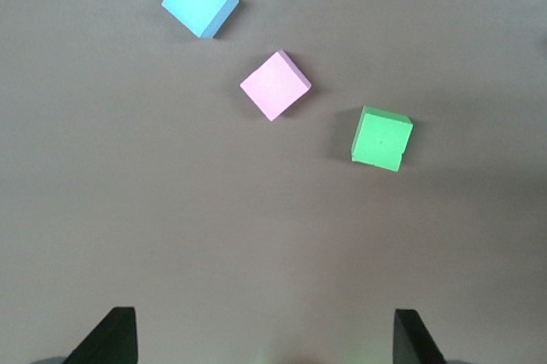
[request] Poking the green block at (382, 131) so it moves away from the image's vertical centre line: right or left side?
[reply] left
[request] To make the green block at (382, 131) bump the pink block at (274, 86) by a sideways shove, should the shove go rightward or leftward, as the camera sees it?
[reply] leftward
